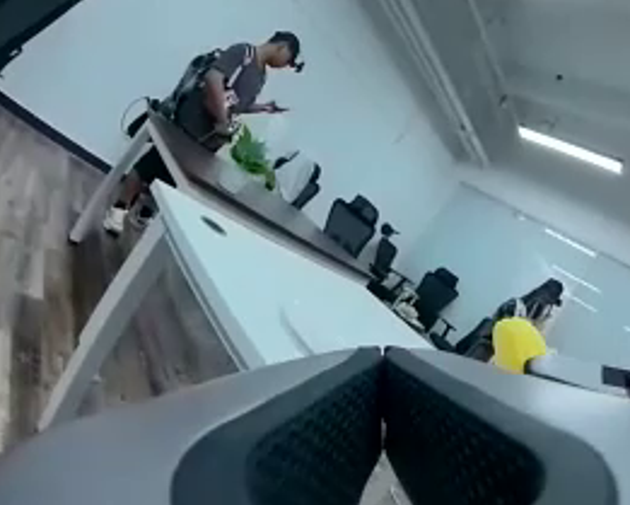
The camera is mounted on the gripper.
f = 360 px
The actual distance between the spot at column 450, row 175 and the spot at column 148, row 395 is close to 5.1 m.
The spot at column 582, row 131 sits 3.7 m from the camera.
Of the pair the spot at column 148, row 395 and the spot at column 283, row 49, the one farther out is the spot at column 283, row 49.
